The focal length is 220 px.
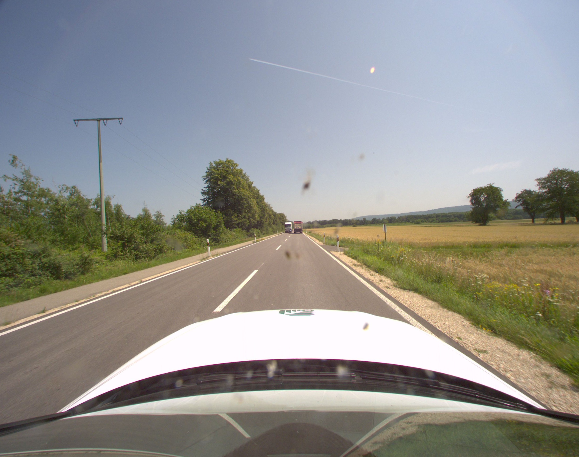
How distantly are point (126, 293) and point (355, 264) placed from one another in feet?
25.5

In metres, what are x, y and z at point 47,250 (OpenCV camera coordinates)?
(-9.58, 0.91, 8.45)

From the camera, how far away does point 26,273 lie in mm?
7645

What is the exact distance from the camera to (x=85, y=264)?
9.71m

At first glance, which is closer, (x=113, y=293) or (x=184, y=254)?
(x=113, y=293)

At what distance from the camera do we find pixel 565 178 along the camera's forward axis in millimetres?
54086

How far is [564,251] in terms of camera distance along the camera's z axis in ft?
35.5

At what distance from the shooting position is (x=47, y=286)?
8.42 m

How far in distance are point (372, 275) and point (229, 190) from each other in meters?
38.7

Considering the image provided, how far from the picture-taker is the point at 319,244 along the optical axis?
770 inches

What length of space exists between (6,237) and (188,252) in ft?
35.8

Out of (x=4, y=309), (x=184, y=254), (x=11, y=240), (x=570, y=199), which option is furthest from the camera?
(x=570, y=199)

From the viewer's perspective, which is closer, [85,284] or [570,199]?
[85,284]

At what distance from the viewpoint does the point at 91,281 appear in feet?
29.0

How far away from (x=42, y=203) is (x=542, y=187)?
3933 inches

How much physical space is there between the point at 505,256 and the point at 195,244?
23095 millimetres

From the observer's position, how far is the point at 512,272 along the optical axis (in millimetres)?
7645

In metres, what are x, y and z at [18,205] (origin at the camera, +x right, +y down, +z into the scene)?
(-29.96, -2.37, 23.63)

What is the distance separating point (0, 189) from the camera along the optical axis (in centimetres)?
2571

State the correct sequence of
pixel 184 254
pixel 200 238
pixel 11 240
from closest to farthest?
pixel 11 240, pixel 184 254, pixel 200 238

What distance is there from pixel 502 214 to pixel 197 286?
100.0m

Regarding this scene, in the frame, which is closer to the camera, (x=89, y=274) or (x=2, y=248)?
(x=2, y=248)

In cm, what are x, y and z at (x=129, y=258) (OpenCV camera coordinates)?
(-994, 189, 1312)
